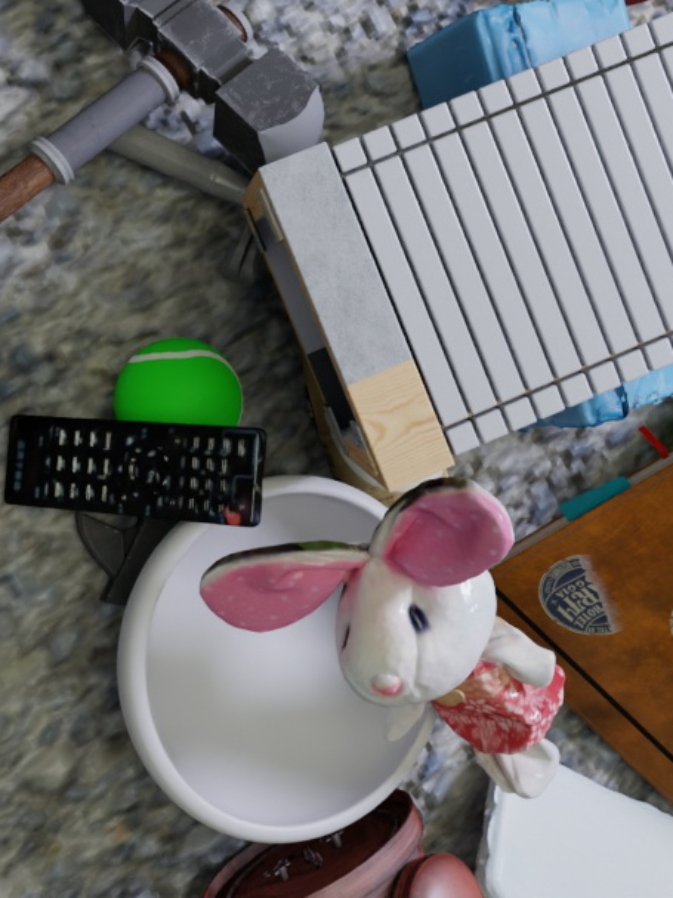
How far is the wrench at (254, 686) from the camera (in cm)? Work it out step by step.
Edges: (170, 534), (366, 809)
Real span across the line of sight ≈ 18.2 cm
Span in the image = √((366 − 170)² + (809 − 534)²) = 338 px
Focal length ≈ 1360 px
Distance = focal length × real span / span in the image = 1360 × 18.2 / 338 = 73.2 cm
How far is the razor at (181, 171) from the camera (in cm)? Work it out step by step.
Edges: (118, 135), (256, 276)
Real span across the line of sight ≈ 10.3 cm
Span in the image = √((256 − 118)² + (276 − 135)²) = 197 px
Distance = focal length × real span / span in the image = 1360 × 10.3 / 197 = 71.1 cm
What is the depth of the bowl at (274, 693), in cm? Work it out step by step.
Edges: (281, 475), (281, 842)
Real span across the line of sight ≈ 18.6 cm
Span in the image = 842 − 475 = 367 px
Distance = focal length × real span / span in the image = 1360 × 18.6 / 367 = 68.9 cm
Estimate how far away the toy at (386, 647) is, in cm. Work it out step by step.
Edges: (218, 559), (545, 788)
Real span across the line of sight ≈ 18.6 cm
Span in the image = √((545 − 218)² + (788 − 559)²) = 399 px
Distance = focal length × real span / span in the image = 1360 × 18.6 / 399 = 63.4 cm
